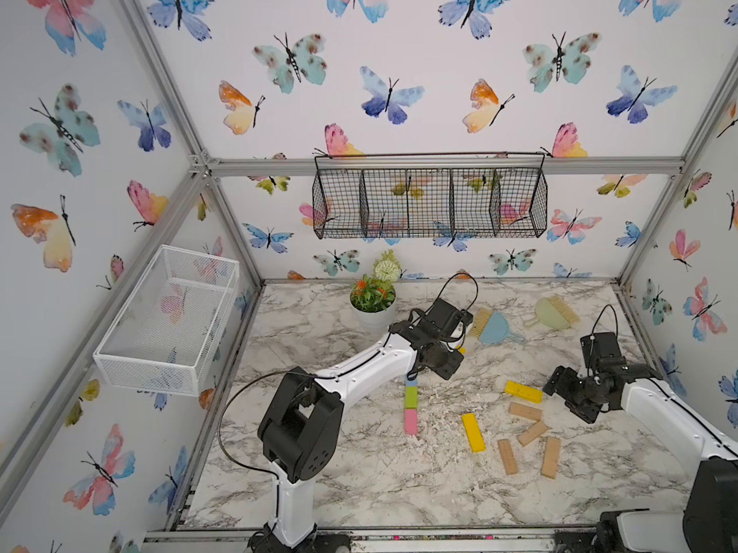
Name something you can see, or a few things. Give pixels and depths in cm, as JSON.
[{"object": "white pot with plant", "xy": [372, 296], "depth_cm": 97.2}]
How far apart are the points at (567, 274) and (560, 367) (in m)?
0.539
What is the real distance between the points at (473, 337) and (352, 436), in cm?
42.5
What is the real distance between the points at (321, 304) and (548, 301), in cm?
69.1
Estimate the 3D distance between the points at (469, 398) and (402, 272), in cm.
49.1
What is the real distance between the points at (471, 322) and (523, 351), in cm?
29.1
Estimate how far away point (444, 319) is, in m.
0.709
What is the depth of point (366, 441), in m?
0.903
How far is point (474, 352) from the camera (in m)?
1.064
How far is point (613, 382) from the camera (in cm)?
63.2
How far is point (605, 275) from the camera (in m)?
1.265
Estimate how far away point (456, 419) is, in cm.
93.9
